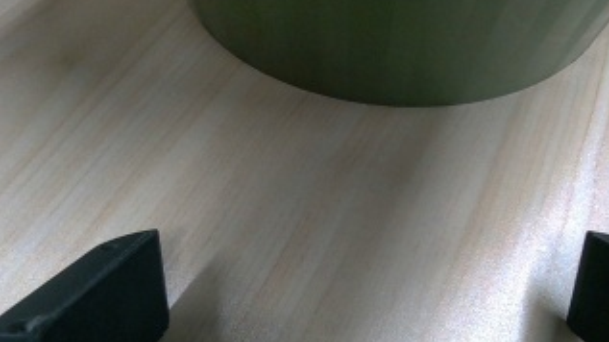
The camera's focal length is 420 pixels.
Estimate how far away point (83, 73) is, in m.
0.131
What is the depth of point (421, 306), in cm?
9.8
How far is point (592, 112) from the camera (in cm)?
12.4
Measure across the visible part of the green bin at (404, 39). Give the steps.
Physical size ≈ 11.3 cm
Edge pixels: (223, 47), (586, 47)
Size in pixels = 586 − 223 = 363 px
